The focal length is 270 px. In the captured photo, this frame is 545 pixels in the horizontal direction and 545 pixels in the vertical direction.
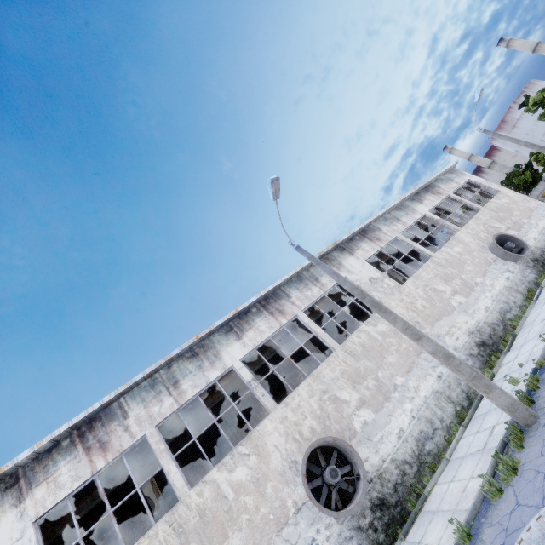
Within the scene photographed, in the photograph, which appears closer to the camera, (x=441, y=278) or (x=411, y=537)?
(x=411, y=537)

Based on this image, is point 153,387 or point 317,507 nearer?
point 317,507

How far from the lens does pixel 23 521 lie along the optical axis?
8633mm

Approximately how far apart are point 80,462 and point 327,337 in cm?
1081

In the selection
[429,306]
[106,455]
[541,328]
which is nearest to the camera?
[106,455]

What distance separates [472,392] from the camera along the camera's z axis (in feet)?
38.8

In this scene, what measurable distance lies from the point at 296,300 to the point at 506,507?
10.4m

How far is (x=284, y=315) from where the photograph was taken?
14117 mm

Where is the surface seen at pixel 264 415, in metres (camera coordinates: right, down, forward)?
(-0.74, 13.10, 24.88)

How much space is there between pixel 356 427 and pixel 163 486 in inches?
797

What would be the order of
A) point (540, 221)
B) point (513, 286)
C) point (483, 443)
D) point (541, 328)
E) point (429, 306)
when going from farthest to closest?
1. point (540, 221)
2. point (513, 286)
3. point (429, 306)
4. point (541, 328)
5. point (483, 443)

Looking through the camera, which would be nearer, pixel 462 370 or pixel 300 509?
pixel 462 370

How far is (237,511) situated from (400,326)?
8.10 m

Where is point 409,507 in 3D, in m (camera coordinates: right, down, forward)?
(4.62, 7.94, 9.22)

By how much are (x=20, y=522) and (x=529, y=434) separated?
15.0 m

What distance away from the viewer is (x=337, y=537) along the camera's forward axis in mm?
8656

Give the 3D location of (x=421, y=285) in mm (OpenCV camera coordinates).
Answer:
(8676, 766, 15820)

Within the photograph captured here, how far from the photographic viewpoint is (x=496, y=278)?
53.8 feet

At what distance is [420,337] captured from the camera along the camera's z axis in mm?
8422

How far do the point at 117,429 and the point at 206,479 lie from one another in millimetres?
3906

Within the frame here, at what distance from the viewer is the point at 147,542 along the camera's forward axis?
8.44 m

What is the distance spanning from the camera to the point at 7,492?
358 inches

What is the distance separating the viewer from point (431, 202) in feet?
71.2
